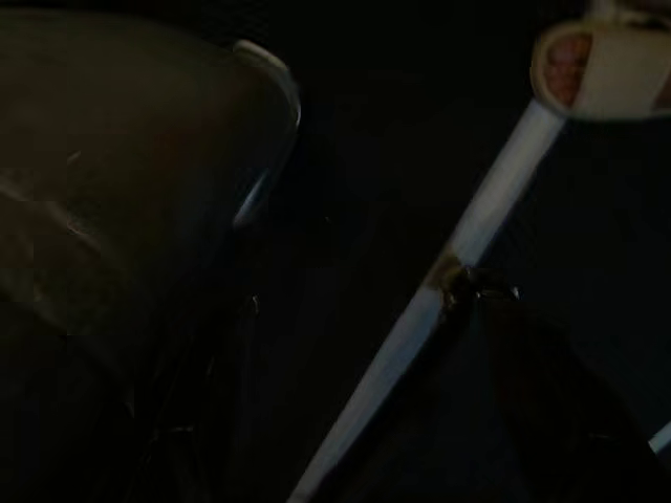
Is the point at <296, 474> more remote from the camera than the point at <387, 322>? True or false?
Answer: True.
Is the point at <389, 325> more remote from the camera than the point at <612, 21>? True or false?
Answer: True.
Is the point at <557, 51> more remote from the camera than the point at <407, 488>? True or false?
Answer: False.
